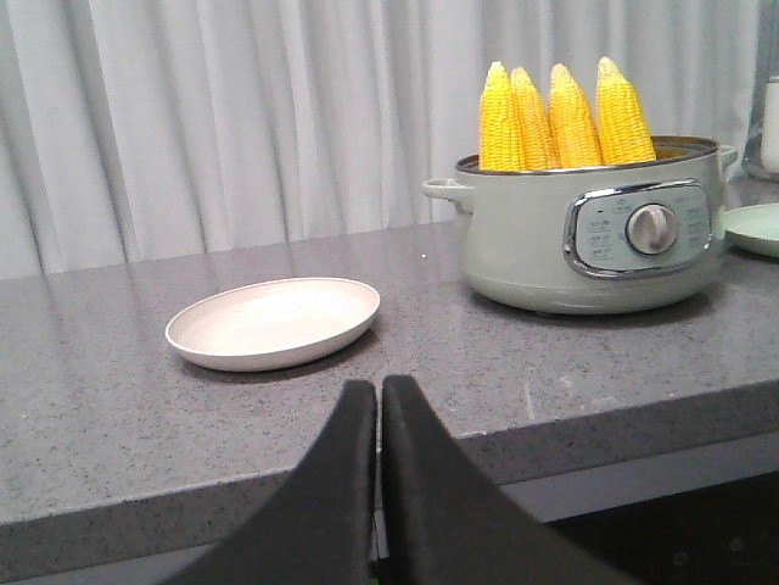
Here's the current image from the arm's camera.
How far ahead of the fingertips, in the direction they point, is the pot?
Approximately 34.7 cm.
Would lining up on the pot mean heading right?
Yes.
